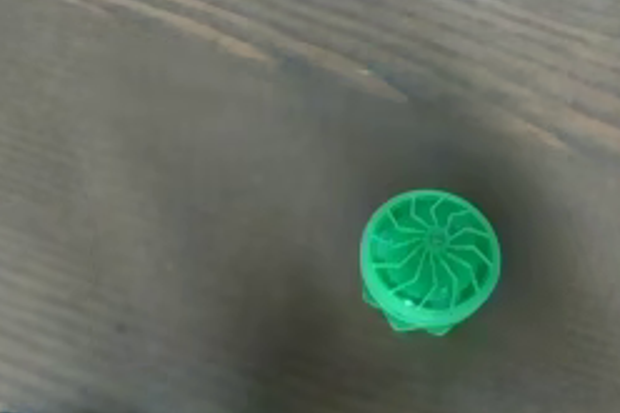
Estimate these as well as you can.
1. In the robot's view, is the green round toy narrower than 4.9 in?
yes
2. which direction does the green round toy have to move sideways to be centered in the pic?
left
